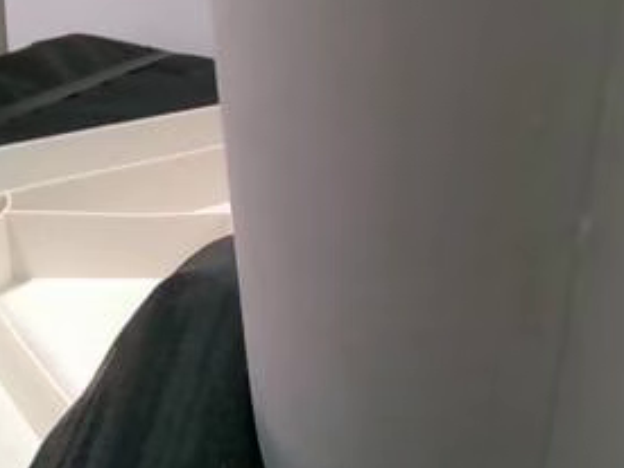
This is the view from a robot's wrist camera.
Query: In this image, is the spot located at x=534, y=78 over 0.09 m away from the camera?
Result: No
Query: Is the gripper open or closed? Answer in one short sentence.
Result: The gripper can't be clearly seen, so I can't tell.
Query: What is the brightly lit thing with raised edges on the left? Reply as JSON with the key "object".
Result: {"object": "white tray-like piece"}
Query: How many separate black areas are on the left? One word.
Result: Two
